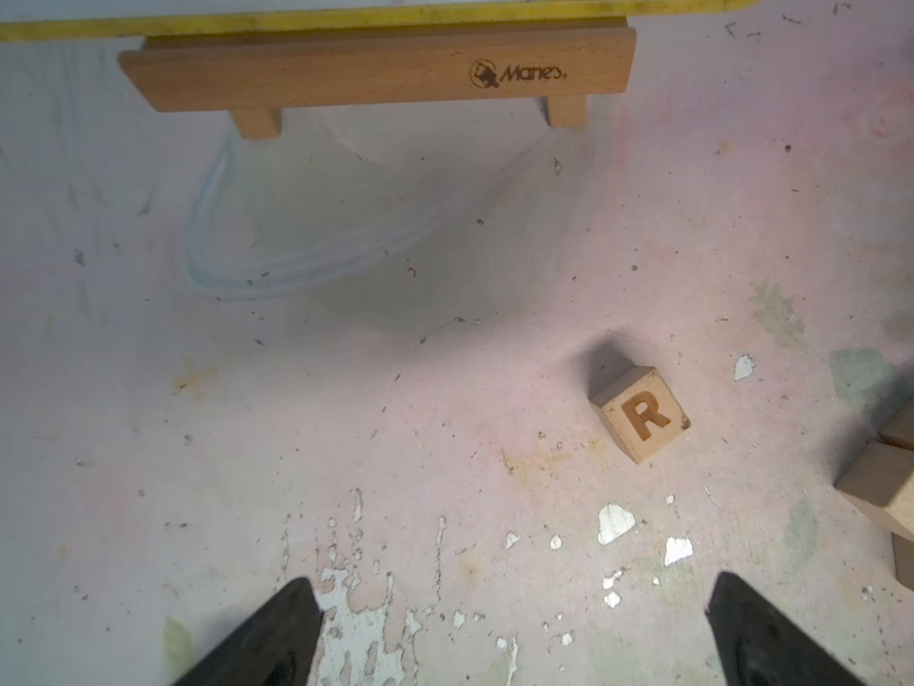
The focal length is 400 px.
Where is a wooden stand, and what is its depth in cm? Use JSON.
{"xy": [379, 72], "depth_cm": 15.4}
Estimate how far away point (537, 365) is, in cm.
20.7
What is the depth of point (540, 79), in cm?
15.3
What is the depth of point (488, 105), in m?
0.204
